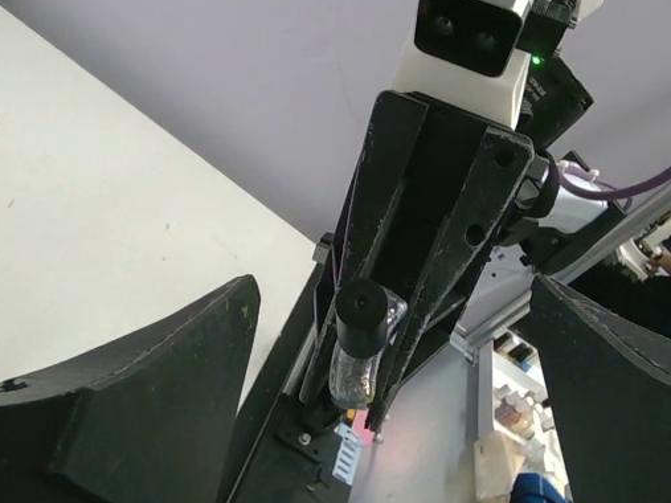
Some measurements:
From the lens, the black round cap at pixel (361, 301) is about 15 cm away.
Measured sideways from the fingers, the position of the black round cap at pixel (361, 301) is 1 cm left.
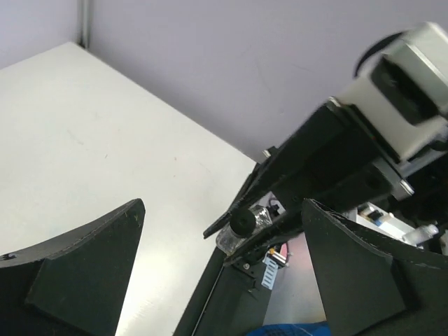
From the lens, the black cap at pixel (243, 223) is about 15 cm away.
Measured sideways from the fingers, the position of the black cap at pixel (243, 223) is 1 cm right.
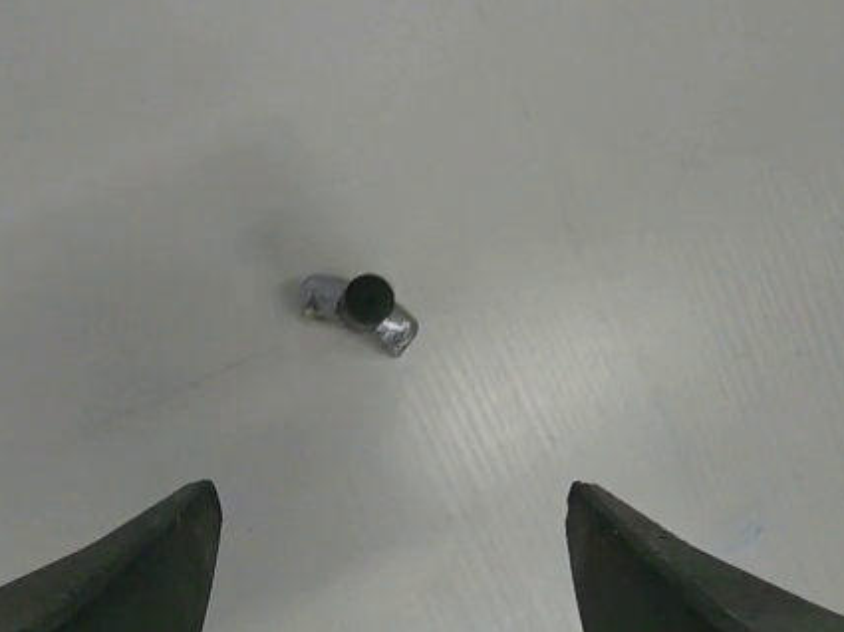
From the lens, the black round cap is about 23 cm away.
